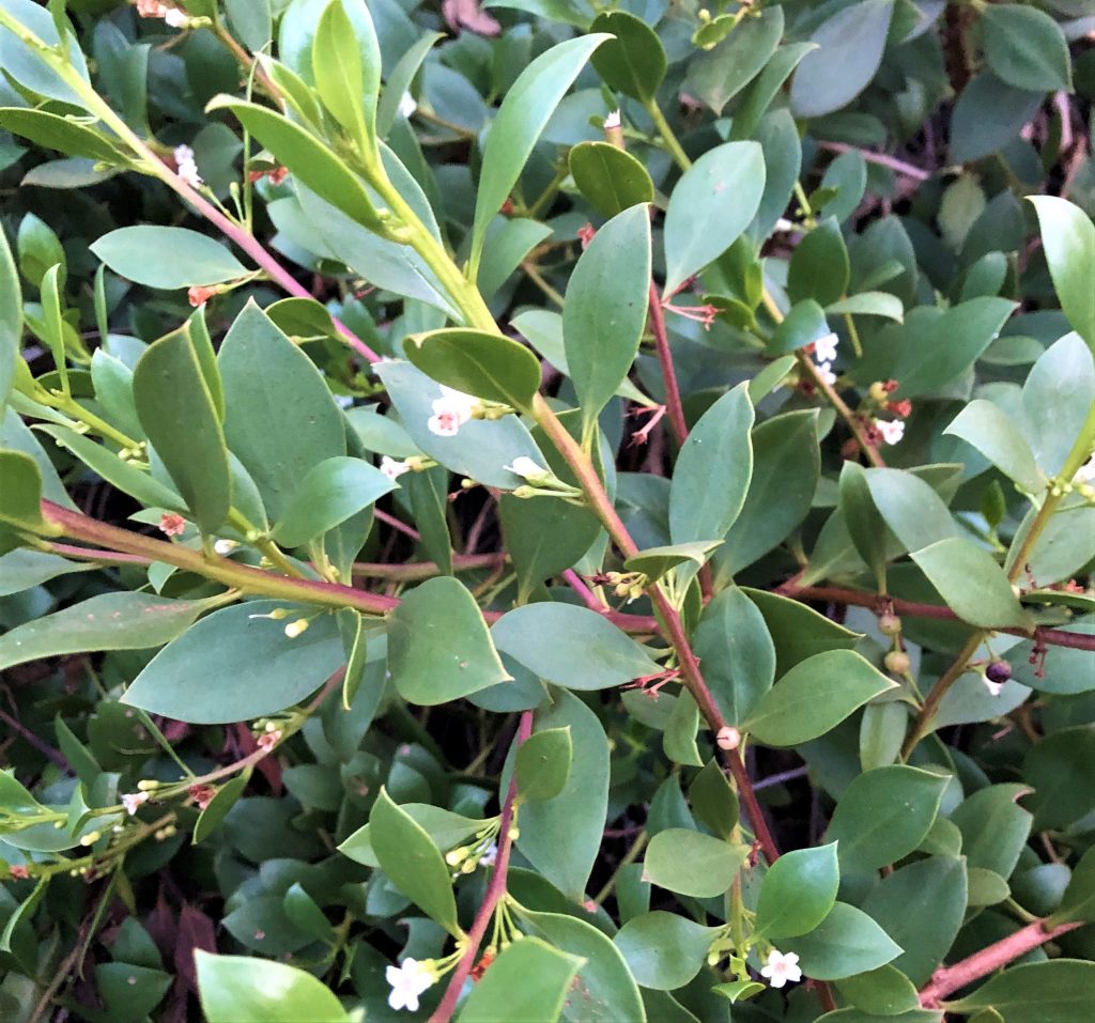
farther from camera: the green leaf seen at [525, 126] or the red stem seen at [667, 368]? Return JSON. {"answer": "red stem"}
Find the depth of the brown stem segment seen at [990, 960]. Give it in cm. Return JSON. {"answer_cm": 26.5}
Report the depth difference of the spot at [743, 41] with respect to the spot at [199, 416]. Give it in cm. Return JSON. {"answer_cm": 12.3}
